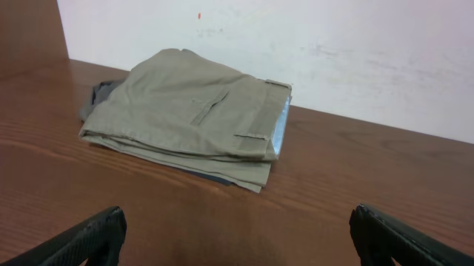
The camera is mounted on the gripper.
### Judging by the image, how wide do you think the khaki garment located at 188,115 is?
26.0 cm

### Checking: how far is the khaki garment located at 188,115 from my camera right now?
36.9 cm

